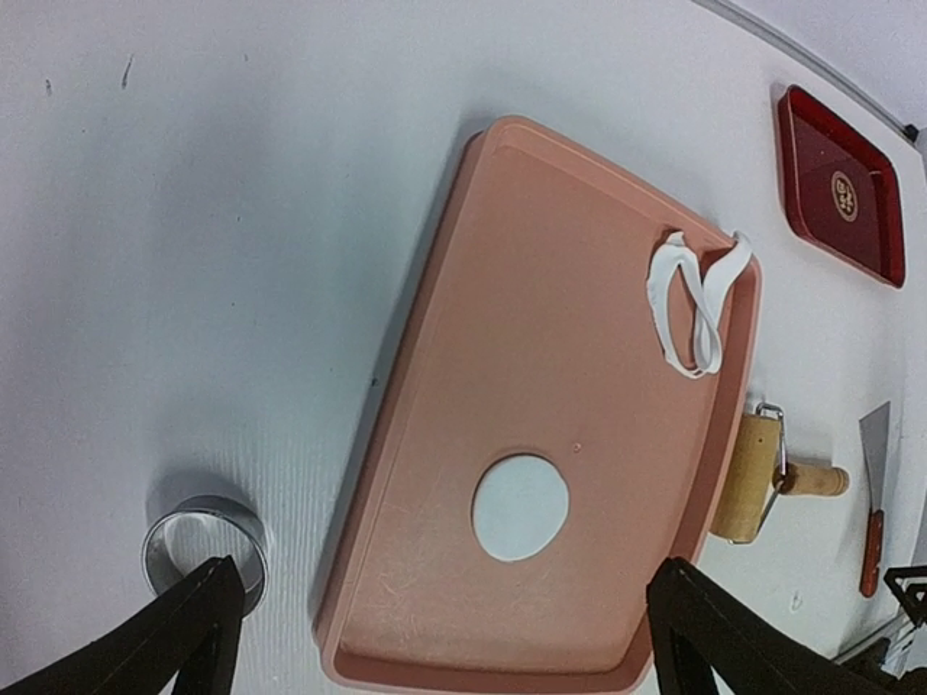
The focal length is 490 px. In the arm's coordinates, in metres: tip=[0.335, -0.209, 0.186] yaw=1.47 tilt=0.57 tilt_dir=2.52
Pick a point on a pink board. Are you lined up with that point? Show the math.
Pink board: at (551, 290)
Going straight down, the gripper lands at: (353, 442)
Offset right in the image ≈ 0.113 m
Offset up in the image ≈ 0.088 m
Image right, in the arm's axes = (cos(yaw), sin(yaw)) = (cos(1.47), sin(1.47)) = (0.101, 0.995)
Image up, in the arm's axes = (-sin(yaw), cos(yaw)) = (-0.995, 0.101)
Move = offset right × image right + offset up × image up = 0.113 × (0.101, 0.995) + 0.088 × (-0.995, 0.101) = (-0.076, 0.121) m
Goal = tip + move = (0.335, -0.209) + (-0.076, 0.121) = (0.259, -0.088) m
Distance to move = √((-0.076)² + 0.121²) = 0.143 m
Lined up (within 0.02 m)? 0.143 ≥ 0.02, so no
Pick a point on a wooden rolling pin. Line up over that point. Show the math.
Wooden rolling pin: at (753, 475)
Going straight down, the gripper lands at: (353, 442)
Offset right in the image ≈ 0.273 m
Offset up in the image ≈ -0.041 m
Image right, in the arm's axes = (cos(yaw), sin(yaw)) = (cos(1.47), sin(1.47)) = (0.101, 0.995)
Image up, in the arm's axes = (-sin(yaw), cos(yaw)) = (-0.995, 0.101)
Move = offset right × image right + offset up × image up = 0.273 × (0.101, 0.995) + (-0.041) × (-0.995, 0.101) = (0.068, 0.267) m
Goal = tip + move = (0.335, -0.209) + (0.068, 0.267) = (0.403, 0.058) m
Distance to move = √(0.068² + 0.267²) = 0.276 m
Already lined up (within 0.02 m)? 0.276 ≥ 0.02, so no
